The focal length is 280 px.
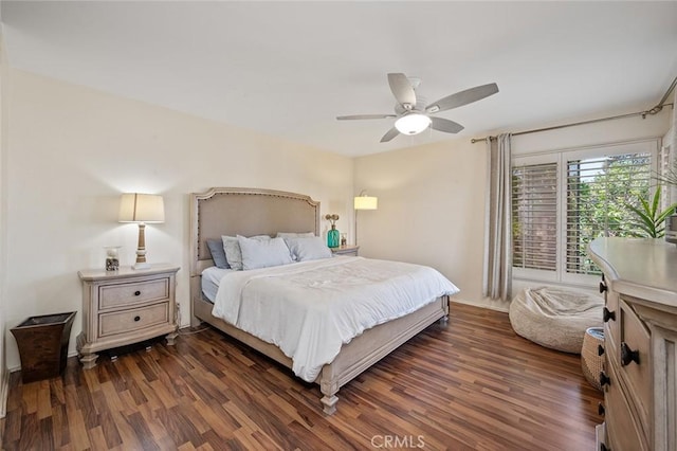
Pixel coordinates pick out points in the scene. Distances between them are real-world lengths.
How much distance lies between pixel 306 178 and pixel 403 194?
1718 mm

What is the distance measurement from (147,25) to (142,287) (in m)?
2.17

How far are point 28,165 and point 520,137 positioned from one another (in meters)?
5.34

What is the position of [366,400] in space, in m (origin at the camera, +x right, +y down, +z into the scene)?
(0.20, 1.26, 2.04)

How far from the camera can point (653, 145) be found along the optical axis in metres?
2.98

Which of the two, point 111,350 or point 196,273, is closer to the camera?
point 111,350

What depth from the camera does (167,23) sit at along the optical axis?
186 centimetres

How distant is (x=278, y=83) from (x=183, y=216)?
192 centimetres

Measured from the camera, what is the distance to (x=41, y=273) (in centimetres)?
251

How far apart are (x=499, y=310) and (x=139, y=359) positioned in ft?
14.0

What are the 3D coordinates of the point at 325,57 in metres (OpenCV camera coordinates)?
(-0.10, -1.31, 2.22)

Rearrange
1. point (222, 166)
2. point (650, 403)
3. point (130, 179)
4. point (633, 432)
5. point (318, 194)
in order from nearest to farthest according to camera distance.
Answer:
point (650, 403)
point (633, 432)
point (130, 179)
point (222, 166)
point (318, 194)

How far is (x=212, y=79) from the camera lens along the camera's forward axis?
2.60 m

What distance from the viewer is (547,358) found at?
2625mm

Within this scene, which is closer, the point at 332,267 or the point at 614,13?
the point at 614,13

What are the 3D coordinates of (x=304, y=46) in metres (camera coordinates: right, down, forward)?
(-0.25, -1.32, 2.08)

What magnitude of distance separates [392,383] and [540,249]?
277 centimetres

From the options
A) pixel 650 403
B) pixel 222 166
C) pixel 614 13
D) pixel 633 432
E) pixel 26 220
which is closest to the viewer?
pixel 650 403

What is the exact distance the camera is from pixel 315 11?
5.68ft

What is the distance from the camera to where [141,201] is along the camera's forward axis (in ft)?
9.14

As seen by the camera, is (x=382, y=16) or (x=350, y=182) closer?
(x=382, y=16)

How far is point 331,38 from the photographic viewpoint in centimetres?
199

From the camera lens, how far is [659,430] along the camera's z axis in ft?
1.87
